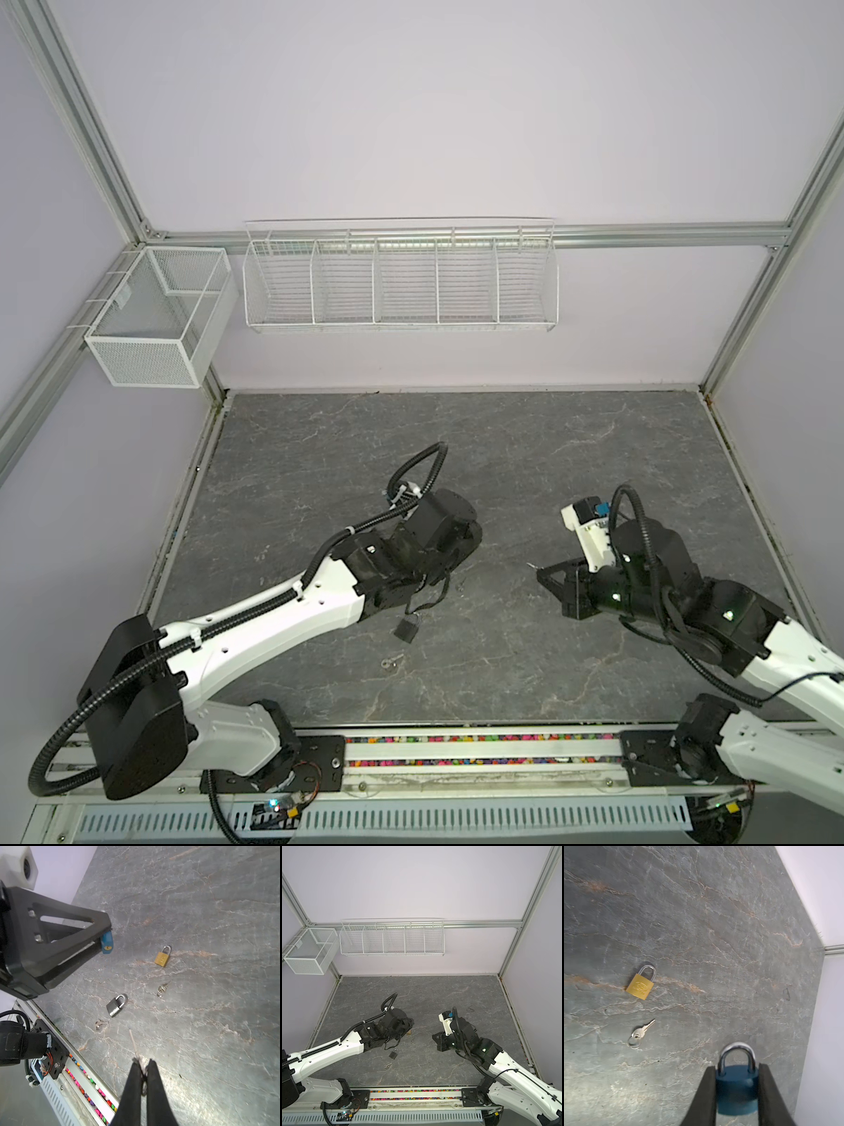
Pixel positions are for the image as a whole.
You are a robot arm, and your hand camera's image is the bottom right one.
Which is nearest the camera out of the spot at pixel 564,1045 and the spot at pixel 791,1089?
It looks like the spot at pixel 564,1045 is nearer.
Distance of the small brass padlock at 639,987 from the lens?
Close to 22.3 cm.
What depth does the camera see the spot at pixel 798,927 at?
Looks like 47.1 cm.
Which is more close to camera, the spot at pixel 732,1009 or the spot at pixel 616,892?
The spot at pixel 616,892 is closer.
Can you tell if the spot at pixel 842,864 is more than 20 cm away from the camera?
yes
